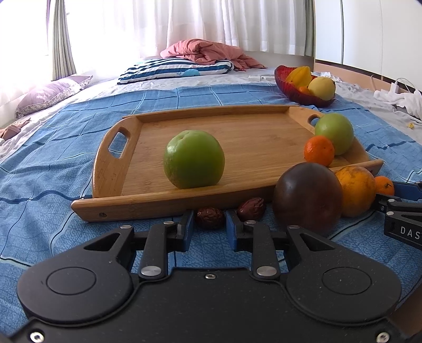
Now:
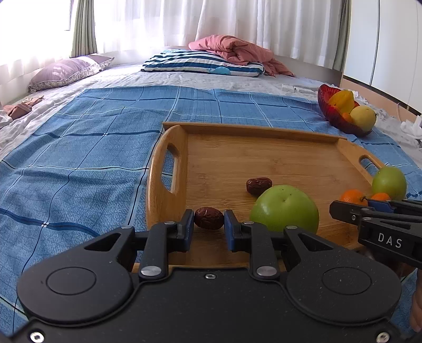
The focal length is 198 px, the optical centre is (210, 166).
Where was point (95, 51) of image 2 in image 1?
[75, 72]
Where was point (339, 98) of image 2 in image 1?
[295, 75]
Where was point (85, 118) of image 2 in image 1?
[65, 127]
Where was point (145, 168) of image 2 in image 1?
hidden
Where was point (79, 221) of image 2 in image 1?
[53, 188]
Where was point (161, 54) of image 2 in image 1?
[134, 66]
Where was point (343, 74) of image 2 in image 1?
[315, 58]
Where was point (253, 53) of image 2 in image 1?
[219, 51]
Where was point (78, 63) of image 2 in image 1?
[60, 85]
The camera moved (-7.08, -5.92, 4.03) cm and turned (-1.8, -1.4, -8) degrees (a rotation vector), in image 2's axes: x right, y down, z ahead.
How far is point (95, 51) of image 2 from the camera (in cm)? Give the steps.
Match in image 1: (75, 72)
Lens distortion: too large to triangulate
Depth by eye ≈ 121.6 cm
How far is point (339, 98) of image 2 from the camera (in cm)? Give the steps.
Match in image 1: (295, 75)
Lens distortion: too large to triangulate
Depth by eye ≈ 48.0 cm
